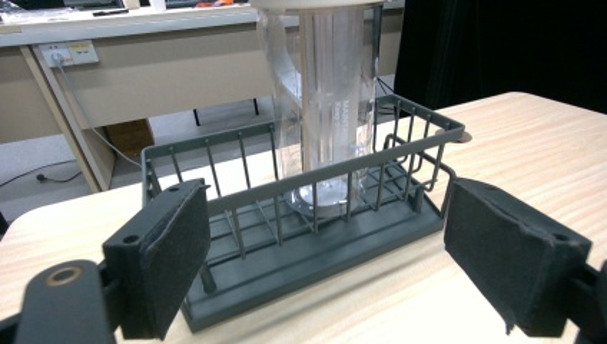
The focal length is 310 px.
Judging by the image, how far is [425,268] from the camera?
25.2 centimetres

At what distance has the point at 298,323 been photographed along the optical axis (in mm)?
216

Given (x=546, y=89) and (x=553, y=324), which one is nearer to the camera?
(x=553, y=324)

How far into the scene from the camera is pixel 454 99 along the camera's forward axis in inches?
56.08

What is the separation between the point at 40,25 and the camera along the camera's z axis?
111.6 cm

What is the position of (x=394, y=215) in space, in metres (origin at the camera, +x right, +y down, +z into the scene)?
(0.082, 0.039, 0.280)

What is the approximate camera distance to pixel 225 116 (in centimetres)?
227.0

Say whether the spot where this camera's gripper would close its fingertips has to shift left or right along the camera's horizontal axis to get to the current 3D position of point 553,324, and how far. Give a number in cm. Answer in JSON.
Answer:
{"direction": "right", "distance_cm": 4.5}

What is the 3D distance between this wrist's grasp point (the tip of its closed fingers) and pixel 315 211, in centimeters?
11.5

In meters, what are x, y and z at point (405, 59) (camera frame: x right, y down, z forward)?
(0.514, -0.569, 1.559)

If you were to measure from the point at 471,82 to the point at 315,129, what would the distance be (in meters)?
1.376

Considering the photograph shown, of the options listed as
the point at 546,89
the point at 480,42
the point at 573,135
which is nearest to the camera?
the point at 573,135

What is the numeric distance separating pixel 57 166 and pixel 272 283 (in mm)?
1994

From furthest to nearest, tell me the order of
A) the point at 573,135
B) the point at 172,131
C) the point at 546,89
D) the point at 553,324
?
the point at 172,131 → the point at 546,89 → the point at 573,135 → the point at 553,324

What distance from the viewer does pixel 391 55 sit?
1669 millimetres

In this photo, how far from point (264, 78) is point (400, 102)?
131.5 cm

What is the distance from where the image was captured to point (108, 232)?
308mm

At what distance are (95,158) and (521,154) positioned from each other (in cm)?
163.1

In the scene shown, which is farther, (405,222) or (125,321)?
(405,222)

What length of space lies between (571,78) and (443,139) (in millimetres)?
1130

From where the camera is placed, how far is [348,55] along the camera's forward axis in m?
0.180

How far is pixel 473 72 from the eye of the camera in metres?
1.303

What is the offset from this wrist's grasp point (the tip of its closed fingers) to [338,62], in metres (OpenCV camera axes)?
(0.011, -0.071, 0.066)

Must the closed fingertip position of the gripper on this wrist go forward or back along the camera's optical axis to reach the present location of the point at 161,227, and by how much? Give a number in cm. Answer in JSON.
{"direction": "back", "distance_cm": 4.2}

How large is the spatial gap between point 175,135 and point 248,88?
2.571ft

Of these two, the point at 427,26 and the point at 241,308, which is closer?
the point at 241,308

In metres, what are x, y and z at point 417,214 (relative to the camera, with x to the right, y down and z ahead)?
(0.104, 0.038, 0.283)
